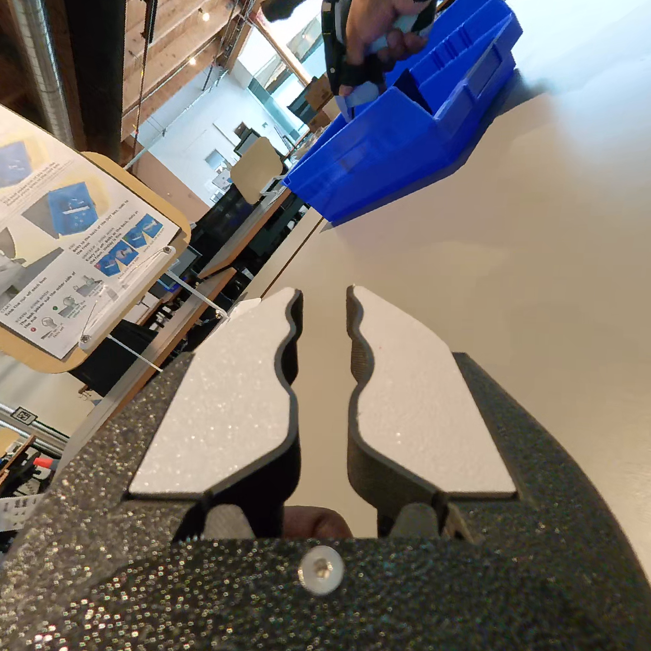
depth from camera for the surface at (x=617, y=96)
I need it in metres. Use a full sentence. Along the camera's viewing axis, the surface at (x=617, y=96) is 0.257 m out.
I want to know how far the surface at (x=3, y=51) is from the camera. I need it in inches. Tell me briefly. The surface at (x=3, y=51) is at a depth of 138.8 in.
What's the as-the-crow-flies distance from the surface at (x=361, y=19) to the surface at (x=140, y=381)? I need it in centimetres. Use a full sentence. The segment joining the surface at (x=361, y=19) and the surface at (x=140, y=381) has a length of 163.9 cm.
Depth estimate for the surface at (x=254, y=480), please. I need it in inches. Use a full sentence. In camera coordinates, the surface at (x=254, y=480) has a depth of 2.6 in.
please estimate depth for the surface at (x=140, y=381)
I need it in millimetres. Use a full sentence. Measured from the camera, the surface at (x=140, y=381) is 1649 mm away.
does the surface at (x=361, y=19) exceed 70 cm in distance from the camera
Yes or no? No.
